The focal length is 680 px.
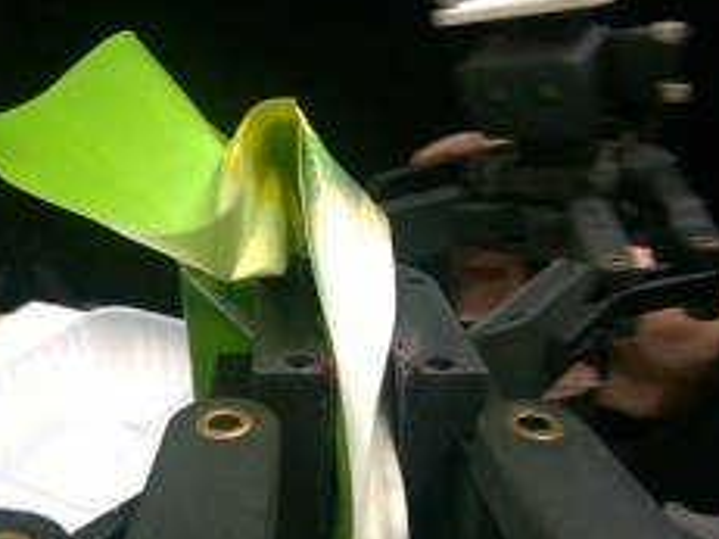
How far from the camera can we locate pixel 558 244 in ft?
0.695

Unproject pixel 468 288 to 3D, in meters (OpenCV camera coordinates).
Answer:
(0.039, 0.007, 0.255)

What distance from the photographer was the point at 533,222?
221 mm

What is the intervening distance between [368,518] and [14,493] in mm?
354

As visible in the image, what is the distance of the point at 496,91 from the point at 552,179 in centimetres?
3.7

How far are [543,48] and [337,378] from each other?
175mm

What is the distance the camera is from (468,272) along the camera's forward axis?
257mm

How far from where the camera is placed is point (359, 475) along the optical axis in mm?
75

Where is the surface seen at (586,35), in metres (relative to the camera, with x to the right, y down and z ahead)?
(0.068, -0.071, 0.217)

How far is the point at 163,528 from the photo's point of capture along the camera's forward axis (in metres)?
0.055

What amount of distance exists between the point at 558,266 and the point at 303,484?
0.113 m

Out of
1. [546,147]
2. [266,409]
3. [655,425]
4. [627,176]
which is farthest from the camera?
[655,425]

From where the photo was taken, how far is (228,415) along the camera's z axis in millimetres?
72

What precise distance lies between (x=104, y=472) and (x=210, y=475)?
0.411 metres

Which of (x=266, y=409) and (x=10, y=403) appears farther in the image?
(x=10, y=403)

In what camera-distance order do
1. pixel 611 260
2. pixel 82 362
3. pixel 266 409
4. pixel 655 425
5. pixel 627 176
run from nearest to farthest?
pixel 266 409 < pixel 611 260 < pixel 627 176 < pixel 655 425 < pixel 82 362

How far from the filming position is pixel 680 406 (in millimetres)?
293

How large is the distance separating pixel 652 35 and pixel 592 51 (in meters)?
0.024

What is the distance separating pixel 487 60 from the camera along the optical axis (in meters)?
0.233

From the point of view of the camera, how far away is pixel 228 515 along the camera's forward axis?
5.7cm

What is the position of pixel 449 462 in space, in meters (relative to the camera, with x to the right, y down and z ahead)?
(0.010, 0.022, 0.079)

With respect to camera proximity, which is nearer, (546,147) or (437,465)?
(437,465)

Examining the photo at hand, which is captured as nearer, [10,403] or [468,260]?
[468,260]
